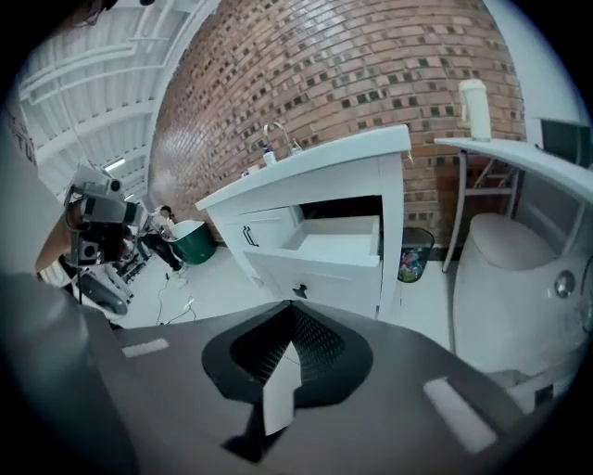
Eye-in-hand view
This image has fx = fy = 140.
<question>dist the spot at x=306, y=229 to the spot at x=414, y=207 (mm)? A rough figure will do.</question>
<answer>654</answer>
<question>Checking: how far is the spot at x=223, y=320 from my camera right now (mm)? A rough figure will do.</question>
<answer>69</answer>
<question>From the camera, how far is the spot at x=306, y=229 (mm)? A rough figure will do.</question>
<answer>524</answer>
